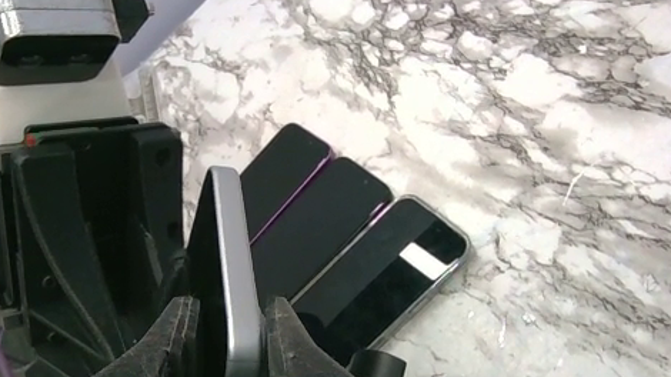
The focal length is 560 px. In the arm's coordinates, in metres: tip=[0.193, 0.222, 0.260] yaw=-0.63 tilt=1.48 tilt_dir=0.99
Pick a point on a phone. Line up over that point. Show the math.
Phone: pixel (393, 267)
Spot straight below the gripper: (235, 310)
Gap right in the image ≈ -0.013 m (as if seen from straight overhead; perspective puts the point's pixel right of the landing spot)
Gap up in the image ≈ 0.138 m
Image right, in the arm's axes = (cos(yaw), sin(yaw)) = (cos(-0.63), sin(-0.63)) = (0.808, -0.589)
Image up, in the arm's axes = (-sin(yaw), cos(yaw)) = (0.589, 0.808)
Move = gap right × image right + gap up × image up = -0.013 × (0.808, -0.589) + 0.138 × (0.589, 0.808) = (0.071, 0.119) m
Target = tip + move = (0.193, 0.222) + (0.071, 0.119) = (0.264, 0.341) m
Distance to move = √(0.071² + 0.119²) = 0.139 m
Lined up to begin with (within 0.02 m)? 0.139 ≥ 0.02, so no
